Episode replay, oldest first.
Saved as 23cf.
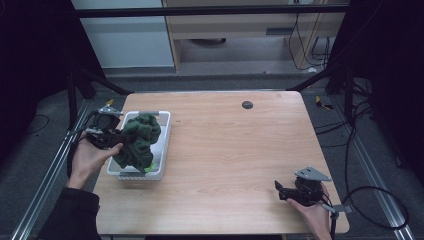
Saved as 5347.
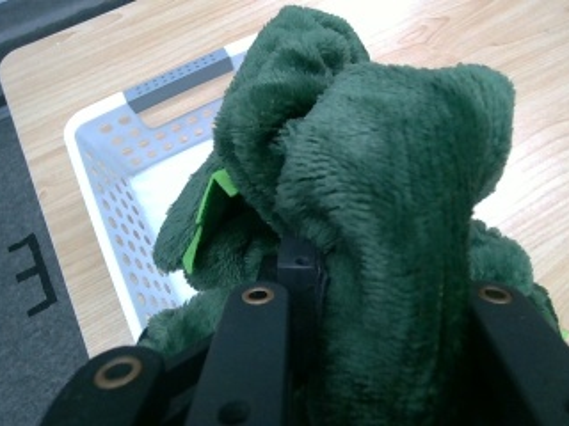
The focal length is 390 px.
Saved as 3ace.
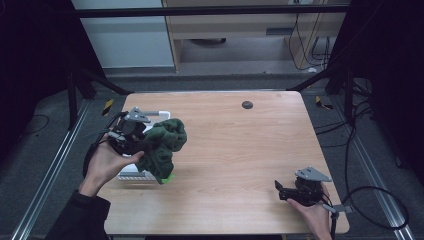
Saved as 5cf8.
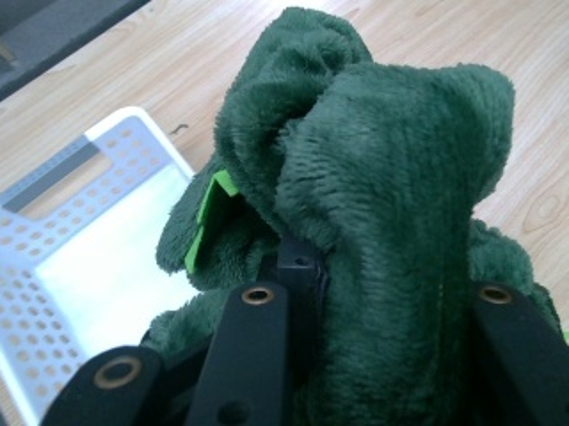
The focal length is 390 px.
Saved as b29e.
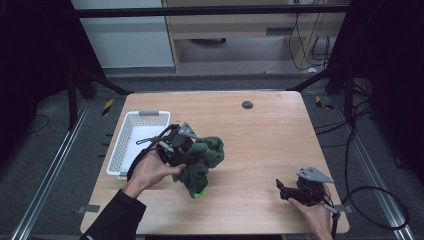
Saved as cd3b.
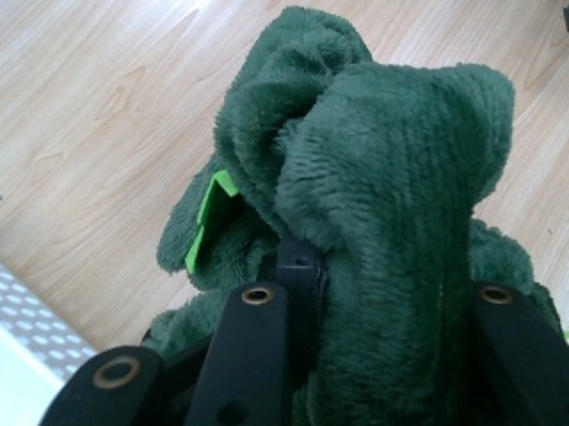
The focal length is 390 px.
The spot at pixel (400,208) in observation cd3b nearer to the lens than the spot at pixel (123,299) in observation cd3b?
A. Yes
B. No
A
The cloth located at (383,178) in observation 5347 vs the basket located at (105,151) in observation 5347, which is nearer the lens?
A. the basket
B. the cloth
B
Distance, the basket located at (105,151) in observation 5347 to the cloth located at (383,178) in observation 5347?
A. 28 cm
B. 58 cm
A
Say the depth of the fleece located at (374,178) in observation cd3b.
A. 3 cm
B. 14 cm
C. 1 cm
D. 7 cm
D
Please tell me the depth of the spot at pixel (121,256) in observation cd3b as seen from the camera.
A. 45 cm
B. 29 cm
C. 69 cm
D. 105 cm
B
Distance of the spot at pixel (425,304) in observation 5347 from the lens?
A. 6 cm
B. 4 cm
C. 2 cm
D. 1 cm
A
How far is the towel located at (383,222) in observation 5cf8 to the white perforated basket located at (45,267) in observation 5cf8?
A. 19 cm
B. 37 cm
B
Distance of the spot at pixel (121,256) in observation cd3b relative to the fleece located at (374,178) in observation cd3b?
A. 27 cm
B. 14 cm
A
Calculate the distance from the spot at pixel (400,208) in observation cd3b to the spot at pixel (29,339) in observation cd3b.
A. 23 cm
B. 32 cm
A
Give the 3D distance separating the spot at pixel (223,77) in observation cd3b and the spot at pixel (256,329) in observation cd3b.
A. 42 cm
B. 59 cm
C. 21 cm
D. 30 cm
D
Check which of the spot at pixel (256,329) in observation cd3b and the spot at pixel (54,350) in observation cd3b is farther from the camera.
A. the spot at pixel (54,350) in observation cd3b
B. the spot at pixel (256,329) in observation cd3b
A
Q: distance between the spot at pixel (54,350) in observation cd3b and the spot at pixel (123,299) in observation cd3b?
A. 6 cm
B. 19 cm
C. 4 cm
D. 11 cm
A
